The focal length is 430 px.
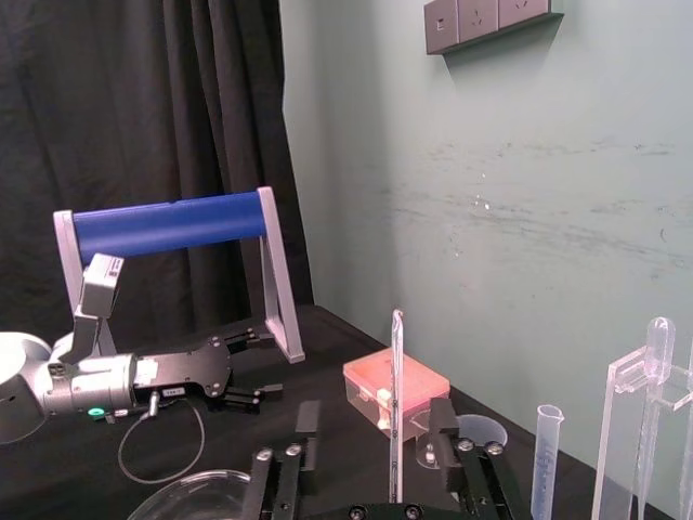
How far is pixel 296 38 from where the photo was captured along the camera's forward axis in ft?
4.305

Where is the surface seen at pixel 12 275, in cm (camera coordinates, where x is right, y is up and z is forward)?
(-95.6, -2.5, 119.4)

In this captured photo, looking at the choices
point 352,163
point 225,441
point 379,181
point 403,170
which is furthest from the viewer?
point 352,163

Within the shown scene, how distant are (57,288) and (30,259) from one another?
0.106 m

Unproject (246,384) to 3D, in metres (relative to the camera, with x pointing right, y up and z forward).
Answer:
(-0.157, -0.177, 0.641)

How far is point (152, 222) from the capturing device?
61.0cm

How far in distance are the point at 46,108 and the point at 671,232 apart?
54.87 inches

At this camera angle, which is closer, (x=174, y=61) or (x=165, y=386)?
(x=165, y=386)

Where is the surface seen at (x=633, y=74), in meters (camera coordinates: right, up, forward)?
(0.368, 0.250, 0.548)

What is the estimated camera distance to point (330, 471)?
0.456m

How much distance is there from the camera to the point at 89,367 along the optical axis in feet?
1.371

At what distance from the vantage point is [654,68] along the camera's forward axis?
0.528 m

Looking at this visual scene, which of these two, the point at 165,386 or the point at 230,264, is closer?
the point at 165,386

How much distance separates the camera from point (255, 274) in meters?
1.052

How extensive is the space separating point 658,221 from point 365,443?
480mm

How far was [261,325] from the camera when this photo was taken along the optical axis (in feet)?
2.756

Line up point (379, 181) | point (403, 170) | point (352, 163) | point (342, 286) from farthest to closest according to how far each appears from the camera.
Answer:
point (342, 286) → point (352, 163) → point (379, 181) → point (403, 170)

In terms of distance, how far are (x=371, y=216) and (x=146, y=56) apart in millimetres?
716

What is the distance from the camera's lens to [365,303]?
1327 millimetres

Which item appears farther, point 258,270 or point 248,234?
point 258,270

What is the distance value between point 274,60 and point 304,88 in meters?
0.303

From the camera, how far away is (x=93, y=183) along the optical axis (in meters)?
1.177

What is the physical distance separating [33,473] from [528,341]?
2.549 ft
